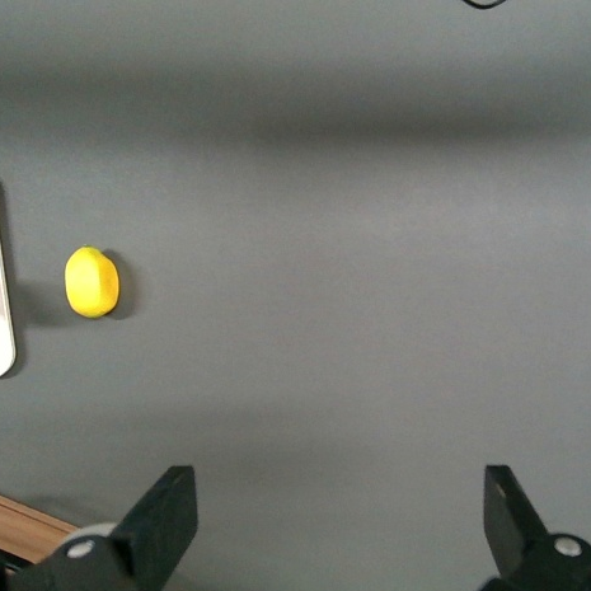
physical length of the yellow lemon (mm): 76
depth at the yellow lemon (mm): 537
